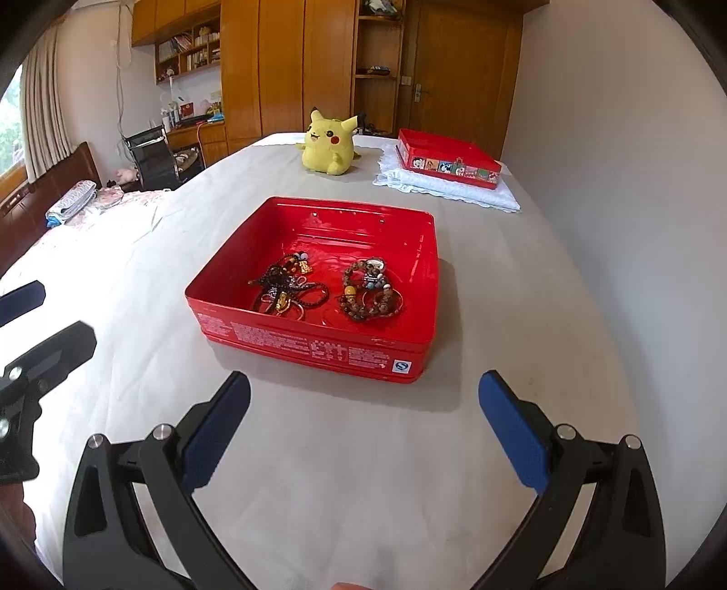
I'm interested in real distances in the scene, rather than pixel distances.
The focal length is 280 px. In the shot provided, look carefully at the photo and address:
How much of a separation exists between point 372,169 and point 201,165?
222.5 cm

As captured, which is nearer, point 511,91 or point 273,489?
point 273,489

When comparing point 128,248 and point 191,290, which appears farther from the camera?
point 128,248

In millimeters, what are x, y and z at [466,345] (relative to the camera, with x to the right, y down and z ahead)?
(114, 54, 294)

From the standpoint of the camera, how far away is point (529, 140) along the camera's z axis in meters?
1.554

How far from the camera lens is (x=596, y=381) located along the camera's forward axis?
0.839 ft

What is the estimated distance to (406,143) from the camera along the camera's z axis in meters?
0.616

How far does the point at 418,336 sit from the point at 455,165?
48.0 cm

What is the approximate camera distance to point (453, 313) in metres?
0.327

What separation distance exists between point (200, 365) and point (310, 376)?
0.404ft

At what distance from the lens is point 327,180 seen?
1.958 feet

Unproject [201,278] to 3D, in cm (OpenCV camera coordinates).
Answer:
(-17.6, -2.0, 26.4)

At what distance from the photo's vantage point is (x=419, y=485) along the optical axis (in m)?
0.188

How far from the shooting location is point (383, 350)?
0.227 metres

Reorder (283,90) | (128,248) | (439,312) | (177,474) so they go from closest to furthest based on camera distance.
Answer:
(177,474) < (439,312) < (128,248) < (283,90)

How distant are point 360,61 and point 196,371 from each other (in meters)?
2.258

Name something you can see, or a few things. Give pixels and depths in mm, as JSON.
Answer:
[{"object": "open red tin box", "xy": [314, 350], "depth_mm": 244}, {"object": "yellow Pikachu plush", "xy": [327, 145], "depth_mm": 552}]

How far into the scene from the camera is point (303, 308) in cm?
32.1
